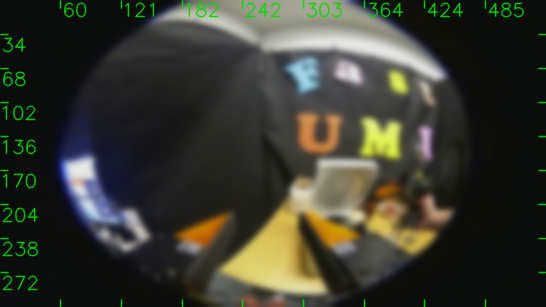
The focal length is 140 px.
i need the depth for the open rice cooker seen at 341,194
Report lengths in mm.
411mm
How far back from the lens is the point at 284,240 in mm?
449mm
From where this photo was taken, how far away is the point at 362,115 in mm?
734mm
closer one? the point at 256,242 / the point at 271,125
The point at 256,242
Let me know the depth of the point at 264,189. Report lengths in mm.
999mm
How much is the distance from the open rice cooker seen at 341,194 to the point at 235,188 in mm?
605mm
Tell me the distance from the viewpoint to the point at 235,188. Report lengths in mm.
792mm
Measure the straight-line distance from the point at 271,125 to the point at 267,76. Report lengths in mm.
433mm
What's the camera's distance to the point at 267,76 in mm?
881mm
